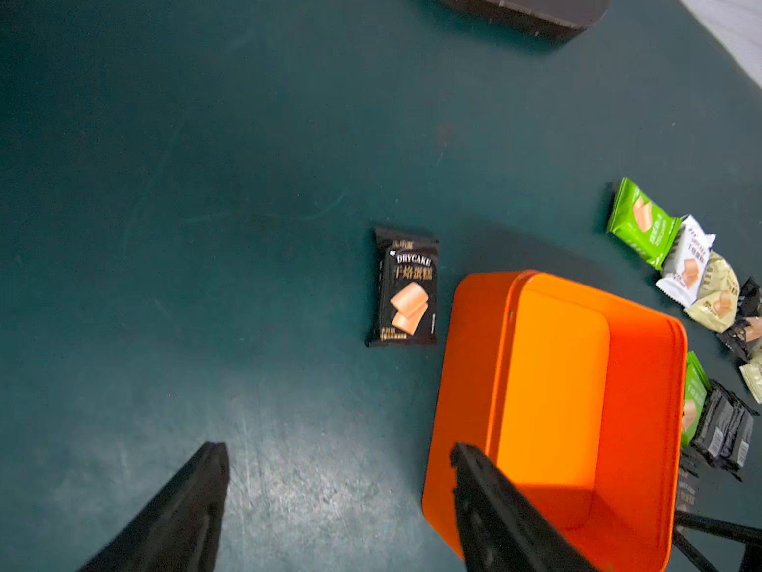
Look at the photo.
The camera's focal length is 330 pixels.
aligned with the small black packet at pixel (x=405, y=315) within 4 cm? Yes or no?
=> no
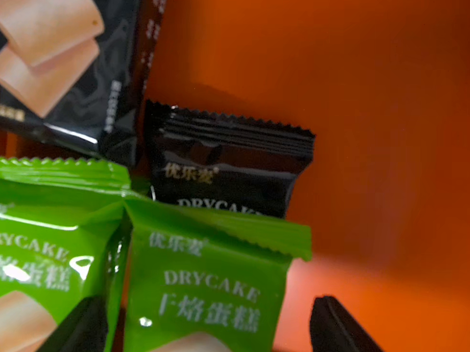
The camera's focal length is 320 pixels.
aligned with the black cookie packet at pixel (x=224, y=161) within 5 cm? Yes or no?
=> yes
